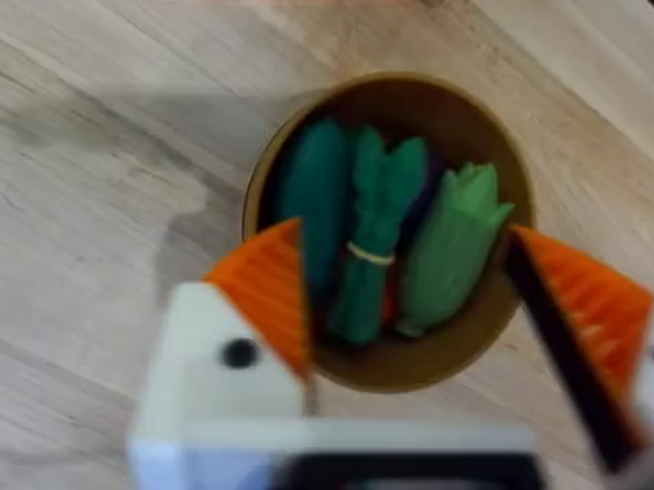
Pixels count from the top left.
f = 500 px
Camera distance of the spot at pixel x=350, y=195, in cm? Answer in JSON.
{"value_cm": 24}
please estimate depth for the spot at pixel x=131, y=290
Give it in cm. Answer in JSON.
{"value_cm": 29}
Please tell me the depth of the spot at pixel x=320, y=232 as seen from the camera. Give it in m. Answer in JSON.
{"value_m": 0.23}
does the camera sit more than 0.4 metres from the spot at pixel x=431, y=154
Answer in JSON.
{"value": false}
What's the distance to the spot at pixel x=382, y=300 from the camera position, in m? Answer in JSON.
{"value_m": 0.25}
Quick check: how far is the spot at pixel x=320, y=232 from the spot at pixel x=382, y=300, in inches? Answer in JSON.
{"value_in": 2}
